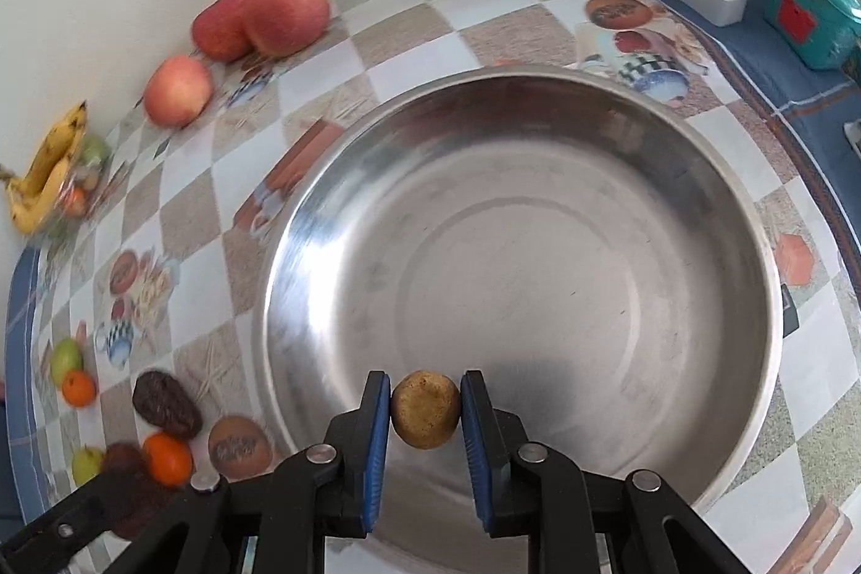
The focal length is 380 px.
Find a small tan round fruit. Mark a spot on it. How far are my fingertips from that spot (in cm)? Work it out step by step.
Where the fingertips would meet: at (423, 390), depth ≈ 12.9 cm
Small tan round fruit: at (426, 409), depth ≈ 10.8 cm
Forward = object depth − fingertip depth = 10.8 − 12.9 = -2.1 cm
Right of the fingertips ≈ 0.1 cm
Down from the fingertips ≈ 0.0 cm
Total distance = √(forward² + right² + down²) = √((-2.1)² + 0.1² + 0.0²) = 2.1 cm
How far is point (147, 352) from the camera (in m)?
0.226
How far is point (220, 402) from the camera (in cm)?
19.6
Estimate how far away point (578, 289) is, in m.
0.158
